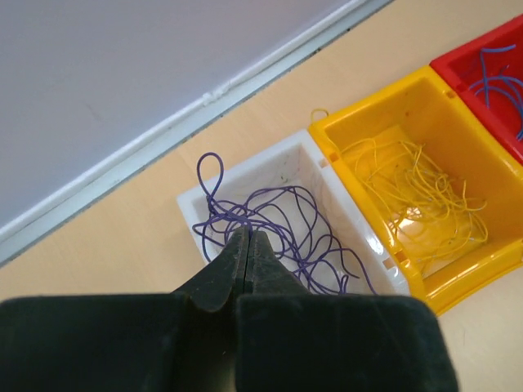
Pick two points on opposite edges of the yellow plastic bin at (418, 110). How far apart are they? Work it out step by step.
Real size ~ 17.7 cm
Edges: (379, 92), (496, 278)
Size in the image = sqrt((496 - 379)**2 + (278 - 92)**2) = 220 px
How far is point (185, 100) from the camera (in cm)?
35.7
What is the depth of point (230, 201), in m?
0.281
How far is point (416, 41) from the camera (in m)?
0.364
